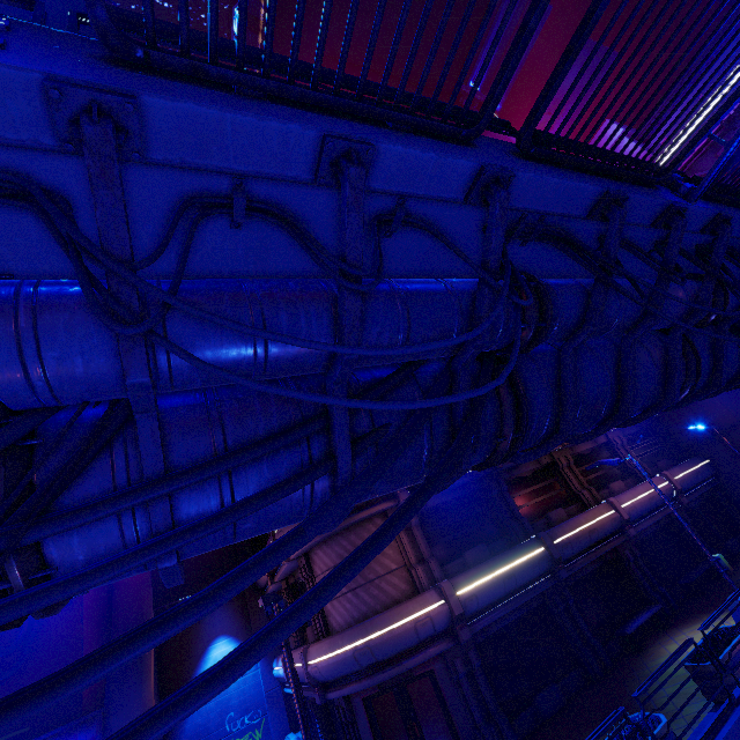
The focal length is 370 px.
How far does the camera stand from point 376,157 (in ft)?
9.45

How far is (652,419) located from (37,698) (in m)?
29.8

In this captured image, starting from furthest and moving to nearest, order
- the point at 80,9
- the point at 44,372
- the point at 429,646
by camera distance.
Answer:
the point at 429,646 → the point at 80,9 → the point at 44,372

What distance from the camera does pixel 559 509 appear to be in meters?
17.2

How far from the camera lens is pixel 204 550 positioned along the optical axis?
3330 mm

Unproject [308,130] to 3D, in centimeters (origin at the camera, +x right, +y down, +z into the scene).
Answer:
(-42, -164, 254)

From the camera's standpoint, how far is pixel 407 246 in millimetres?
3865

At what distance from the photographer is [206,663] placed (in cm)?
2008

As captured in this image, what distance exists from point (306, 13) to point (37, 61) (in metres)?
60.3

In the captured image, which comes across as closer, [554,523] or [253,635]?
[253,635]

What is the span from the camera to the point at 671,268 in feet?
16.6

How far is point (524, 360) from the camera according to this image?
5.22m

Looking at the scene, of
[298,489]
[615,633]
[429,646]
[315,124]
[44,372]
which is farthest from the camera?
[615,633]

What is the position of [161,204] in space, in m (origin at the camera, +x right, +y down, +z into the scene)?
(-1.48, -1.18, 2.62)

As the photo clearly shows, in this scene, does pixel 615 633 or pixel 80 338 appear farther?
pixel 615 633

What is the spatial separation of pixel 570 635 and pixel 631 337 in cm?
1362

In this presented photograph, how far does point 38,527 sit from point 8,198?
6.62 feet

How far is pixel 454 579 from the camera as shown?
1298 cm

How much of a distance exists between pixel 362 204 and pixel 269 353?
4.35 feet

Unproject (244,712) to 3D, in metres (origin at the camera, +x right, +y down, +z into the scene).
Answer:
(-6.57, 17.95, 19.38)

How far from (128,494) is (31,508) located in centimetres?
53

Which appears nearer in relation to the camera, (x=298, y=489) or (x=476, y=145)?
(x=298, y=489)

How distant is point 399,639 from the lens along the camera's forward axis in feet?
38.2
